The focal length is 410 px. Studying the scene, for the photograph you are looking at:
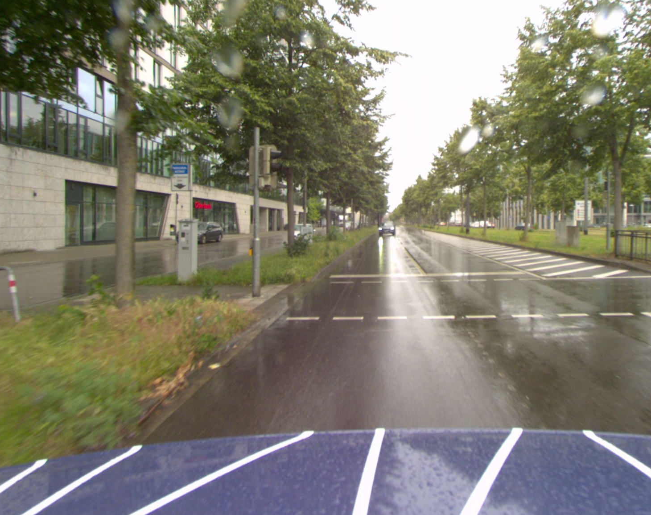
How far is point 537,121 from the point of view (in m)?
14.0

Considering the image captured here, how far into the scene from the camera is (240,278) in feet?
37.2

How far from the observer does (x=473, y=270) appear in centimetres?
1089

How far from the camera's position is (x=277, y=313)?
773 cm

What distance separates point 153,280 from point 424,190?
64.6m

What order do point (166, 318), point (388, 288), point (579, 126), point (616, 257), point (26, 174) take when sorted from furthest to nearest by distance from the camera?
point (26, 174), point (579, 126), point (616, 257), point (388, 288), point (166, 318)

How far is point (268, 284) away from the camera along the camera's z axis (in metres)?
10.6

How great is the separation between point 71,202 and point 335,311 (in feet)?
69.2

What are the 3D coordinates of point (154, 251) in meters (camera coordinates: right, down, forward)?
(-8.83, -0.44, 23.34)

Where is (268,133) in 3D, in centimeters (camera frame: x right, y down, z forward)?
(-164, -382, 1262)

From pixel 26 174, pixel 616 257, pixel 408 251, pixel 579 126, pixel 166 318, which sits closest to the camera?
pixel 166 318

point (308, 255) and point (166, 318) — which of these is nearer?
point (166, 318)

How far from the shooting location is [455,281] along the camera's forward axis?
30.5 feet

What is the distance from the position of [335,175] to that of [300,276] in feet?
44.0

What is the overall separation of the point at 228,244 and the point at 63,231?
9.15 meters

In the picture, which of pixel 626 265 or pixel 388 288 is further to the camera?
pixel 626 265

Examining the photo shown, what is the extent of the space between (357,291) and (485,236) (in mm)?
19357

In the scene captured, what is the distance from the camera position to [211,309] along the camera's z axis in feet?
21.5

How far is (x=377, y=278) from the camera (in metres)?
10.3

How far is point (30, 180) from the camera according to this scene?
20.7 m

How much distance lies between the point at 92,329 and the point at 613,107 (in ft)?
51.2

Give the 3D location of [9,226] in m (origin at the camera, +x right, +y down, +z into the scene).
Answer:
(-13.45, -1.47, 19.82)

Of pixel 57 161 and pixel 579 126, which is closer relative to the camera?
pixel 579 126
